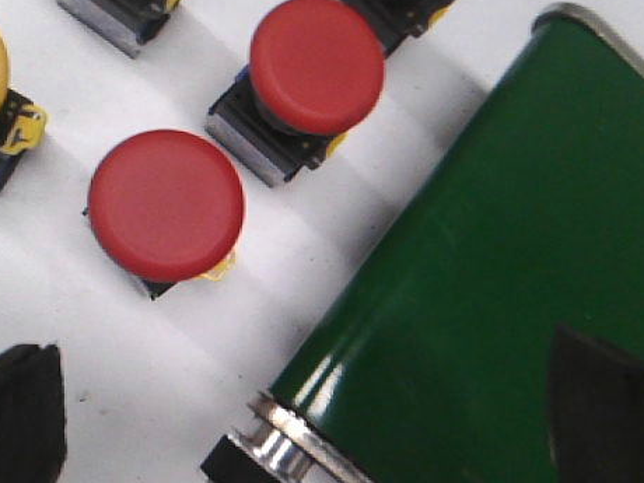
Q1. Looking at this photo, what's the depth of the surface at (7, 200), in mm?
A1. Depth: 227mm.

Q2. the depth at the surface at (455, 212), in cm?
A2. Roughly 19.9cm from the viewpoint.

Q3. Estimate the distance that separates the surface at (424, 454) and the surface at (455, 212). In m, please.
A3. Around 0.067m.

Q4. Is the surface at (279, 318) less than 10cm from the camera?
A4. nope

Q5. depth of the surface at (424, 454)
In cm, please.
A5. 18.6cm from the camera.

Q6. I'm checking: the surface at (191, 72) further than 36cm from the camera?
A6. nope

